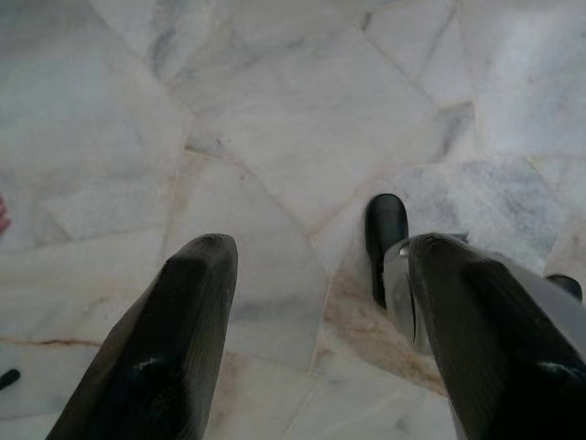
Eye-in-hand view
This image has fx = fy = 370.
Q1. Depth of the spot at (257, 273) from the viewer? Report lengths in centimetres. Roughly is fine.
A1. 67cm.

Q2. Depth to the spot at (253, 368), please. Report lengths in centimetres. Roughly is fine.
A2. 68cm.

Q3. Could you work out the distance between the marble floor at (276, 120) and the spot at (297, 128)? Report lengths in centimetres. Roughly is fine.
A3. 4cm.

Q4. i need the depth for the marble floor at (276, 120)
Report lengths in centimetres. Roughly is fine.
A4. 67cm.

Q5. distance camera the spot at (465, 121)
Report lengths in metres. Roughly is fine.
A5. 0.64m.

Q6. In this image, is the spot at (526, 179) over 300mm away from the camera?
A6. Yes.

